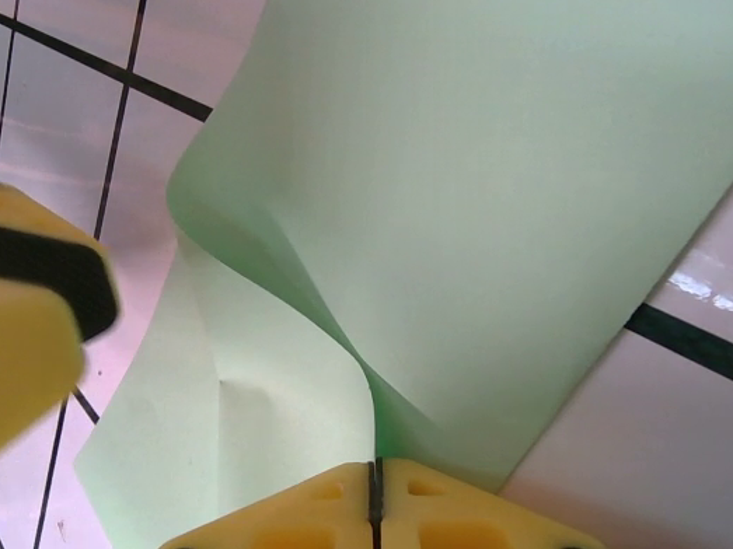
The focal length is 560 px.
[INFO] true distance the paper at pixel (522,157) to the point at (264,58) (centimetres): 6.5
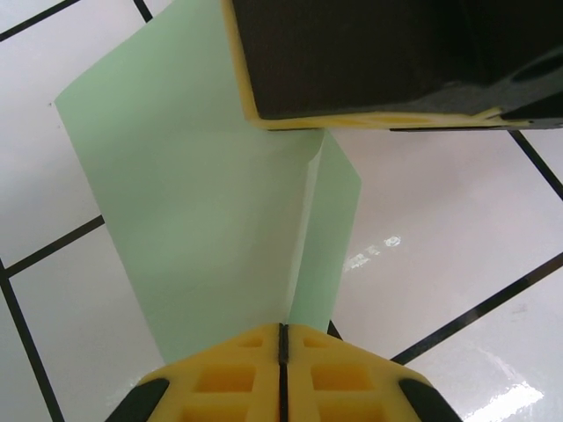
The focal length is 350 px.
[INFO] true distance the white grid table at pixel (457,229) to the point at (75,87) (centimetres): 16.6
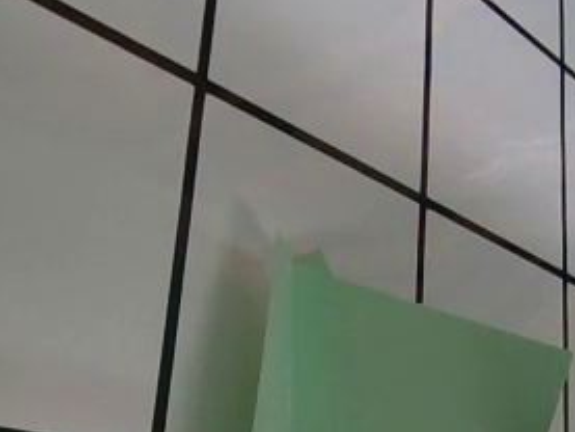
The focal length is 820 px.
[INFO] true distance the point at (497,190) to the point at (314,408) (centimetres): 15.2
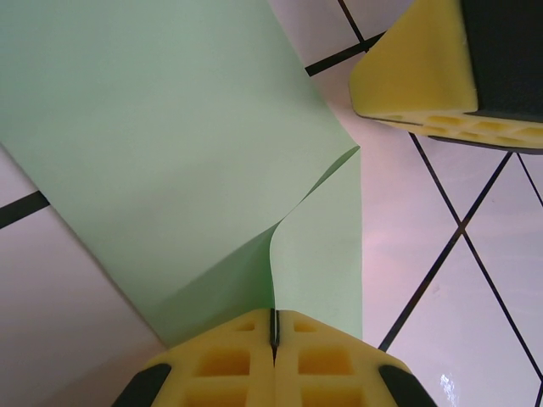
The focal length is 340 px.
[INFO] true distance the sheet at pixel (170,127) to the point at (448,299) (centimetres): 13.7
